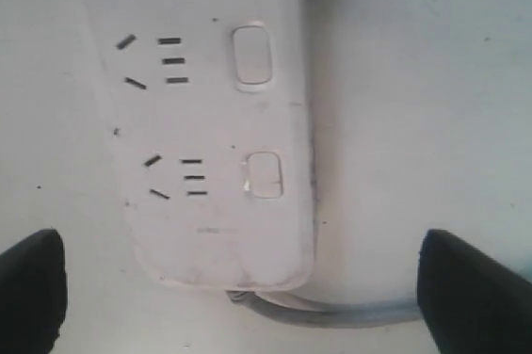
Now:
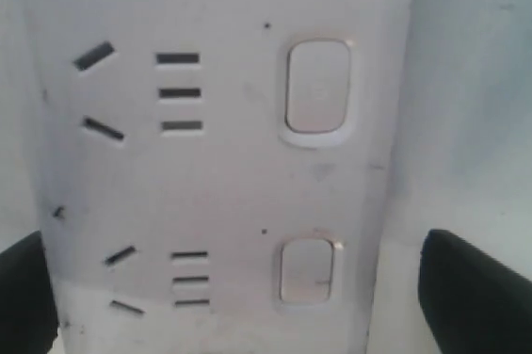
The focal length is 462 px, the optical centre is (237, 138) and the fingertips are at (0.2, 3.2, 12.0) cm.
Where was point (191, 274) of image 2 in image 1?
[194, 174]
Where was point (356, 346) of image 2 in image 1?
[305, 230]
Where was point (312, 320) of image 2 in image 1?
[273, 208]
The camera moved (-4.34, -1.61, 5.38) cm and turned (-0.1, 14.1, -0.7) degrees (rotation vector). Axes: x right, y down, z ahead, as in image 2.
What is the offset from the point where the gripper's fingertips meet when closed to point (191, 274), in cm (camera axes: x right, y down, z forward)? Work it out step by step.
Same point in image 1: (194, 174)
Lens distortion: small
Corrected for the turn = (194, 174) rotated by (0.1, -14.1, 0.7) degrees = (74, 174)
Shift in x = 74 - 191 = -117 px
Pixels from centre = 74 - 237 = -163 px
Depth = (focal length · move right - pixels from centre · move ahead) / shift = (462 · (-4.34) - (-163) · 5.38) / (-117) = (-2005.08 - (-876.94)) / (-117) = -1128.14 / (-117) = 9.6 cm
Right of the camera = (x - centre x) · depth / focal length = (191 - 237) · 9.6 / 462 = -1.0 cm
Down from the camera = (y - centre y) · depth / focal length = (274 - 138) · 9.6 / 462 = 2.8 cm
From the fingertips = (right, down, depth) - fingertips = (-1.0, 2.8, 9.6) - (0.2, 3.2, 12.0) = (-1.2, -0.4, -2.4) cm
Would the fingertips close on that exact spot? maybe
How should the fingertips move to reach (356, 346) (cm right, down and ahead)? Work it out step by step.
Same point in image 1: (305, 230)
Lens distortion: small
Corrected for the turn = (305, 230) rotated by (0.1, -14.1, 0.7) degrees = (190, 229)
Shift in x = 190 - 356 = -166 px
Pixels from centre = 190 - 237 = -47 px
Depth = (focal length · move right - pixels from centre · move ahead) / shift = (462 · (-4.34) - (-47) · 5.38) / (-166) = (-2005.08 - (-252.86)) / (-166) = -1752.22 / (-166) = 10.6 cm
Right of the camera = (x - centre x) · depth / focal length = (356 - 237) · 10.6 / 462 = 2.7 cm
Down from the camera = (y - centre y) · depth / focal length = (346 - 138) · 10.6 / 462 = 4.8 cm
From the fingertips = (right, down, depth) - fingertips = (2.7, 4.8, 10.6) - (0.2, 3.2, 12.0) = (2.5, 1.6, -1.4) cm
Would the fingertips close on that exact spot? maybe
